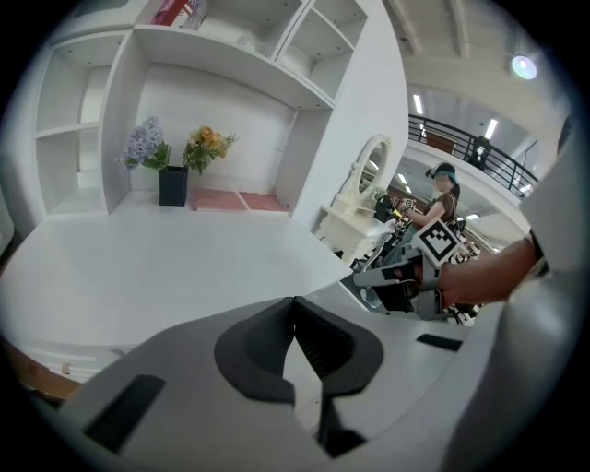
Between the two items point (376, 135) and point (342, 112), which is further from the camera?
point (376, 135)

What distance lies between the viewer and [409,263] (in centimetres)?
17.8

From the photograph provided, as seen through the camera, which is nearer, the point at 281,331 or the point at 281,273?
the point at 281,331

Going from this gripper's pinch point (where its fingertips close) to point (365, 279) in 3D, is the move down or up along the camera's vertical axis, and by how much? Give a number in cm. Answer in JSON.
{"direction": "down", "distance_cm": 2.8}

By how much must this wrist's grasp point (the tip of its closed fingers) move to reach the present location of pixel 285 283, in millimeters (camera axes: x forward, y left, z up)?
(198, 26, -65)

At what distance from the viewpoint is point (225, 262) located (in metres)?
0.296

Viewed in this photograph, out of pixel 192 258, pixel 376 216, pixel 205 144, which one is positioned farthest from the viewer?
pixel 376 216

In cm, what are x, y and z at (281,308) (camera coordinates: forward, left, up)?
(8.8, 0.8, -5.2)

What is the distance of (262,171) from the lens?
2.273 feet

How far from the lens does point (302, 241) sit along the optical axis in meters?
0.506

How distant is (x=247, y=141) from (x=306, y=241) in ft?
1.747

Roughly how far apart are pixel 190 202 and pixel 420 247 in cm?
65.6

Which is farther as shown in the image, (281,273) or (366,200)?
(366,200)

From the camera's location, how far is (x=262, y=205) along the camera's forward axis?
625 millimetres

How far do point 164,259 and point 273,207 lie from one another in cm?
48.4

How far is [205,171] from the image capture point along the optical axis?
20.93 inches

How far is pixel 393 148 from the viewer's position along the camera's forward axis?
4.507ft

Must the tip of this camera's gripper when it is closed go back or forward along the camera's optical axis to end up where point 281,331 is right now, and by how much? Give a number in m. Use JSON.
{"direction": "back", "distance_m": 0.025}

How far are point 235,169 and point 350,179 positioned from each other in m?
0.977

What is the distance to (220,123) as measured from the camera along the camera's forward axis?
45.5 centimetres

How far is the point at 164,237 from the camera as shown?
27.2cm

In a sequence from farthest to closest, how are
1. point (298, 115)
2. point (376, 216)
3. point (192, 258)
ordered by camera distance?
point (376, 216)
point (298, 115)
point (192, 258)

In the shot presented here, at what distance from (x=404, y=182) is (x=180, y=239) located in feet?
18.423

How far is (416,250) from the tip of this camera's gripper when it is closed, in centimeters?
20.5

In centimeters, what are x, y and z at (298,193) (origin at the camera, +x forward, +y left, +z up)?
(63.3, -2.4, 18.2)

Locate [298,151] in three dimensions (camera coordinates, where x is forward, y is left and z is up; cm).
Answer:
(61.7, -2.5, 39.0)

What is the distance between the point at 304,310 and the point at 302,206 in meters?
0.968
